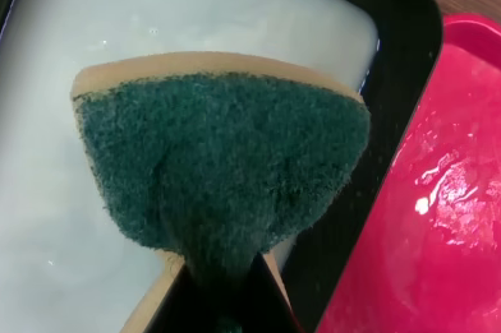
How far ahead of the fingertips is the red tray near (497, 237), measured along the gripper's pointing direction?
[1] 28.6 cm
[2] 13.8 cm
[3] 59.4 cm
[2]

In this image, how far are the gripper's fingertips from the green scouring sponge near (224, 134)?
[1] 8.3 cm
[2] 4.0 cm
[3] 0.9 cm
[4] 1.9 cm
[2]

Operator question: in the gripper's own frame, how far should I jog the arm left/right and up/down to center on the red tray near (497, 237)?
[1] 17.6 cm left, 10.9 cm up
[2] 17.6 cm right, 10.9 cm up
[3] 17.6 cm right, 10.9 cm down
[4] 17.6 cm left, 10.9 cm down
[3]

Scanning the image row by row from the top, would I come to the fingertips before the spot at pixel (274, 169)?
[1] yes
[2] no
[2]

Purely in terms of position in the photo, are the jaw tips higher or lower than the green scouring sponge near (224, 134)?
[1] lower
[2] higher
[1]

